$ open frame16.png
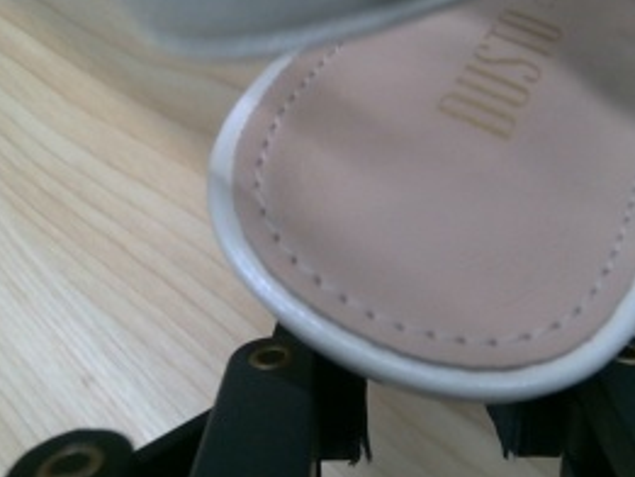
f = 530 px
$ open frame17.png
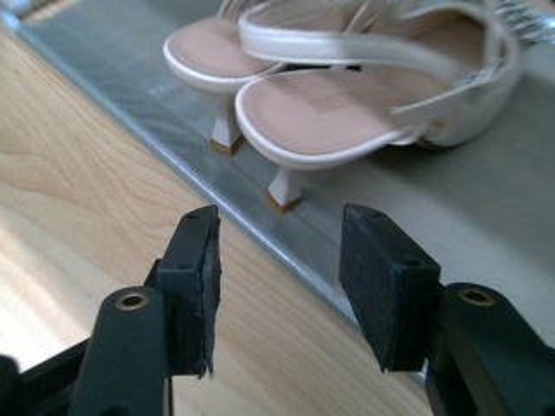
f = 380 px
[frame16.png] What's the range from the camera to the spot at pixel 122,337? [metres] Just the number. 0.141
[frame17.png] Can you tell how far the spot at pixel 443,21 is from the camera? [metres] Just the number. 0.276
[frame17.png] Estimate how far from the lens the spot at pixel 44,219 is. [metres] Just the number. 0.197
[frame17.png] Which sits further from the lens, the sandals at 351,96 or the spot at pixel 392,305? sandals at 351,96
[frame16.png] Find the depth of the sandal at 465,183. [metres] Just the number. 0.079
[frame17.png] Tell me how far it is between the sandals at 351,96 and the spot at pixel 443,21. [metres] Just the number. 0.157
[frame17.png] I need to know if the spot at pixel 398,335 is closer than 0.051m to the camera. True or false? False.
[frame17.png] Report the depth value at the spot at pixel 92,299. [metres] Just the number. 0.178
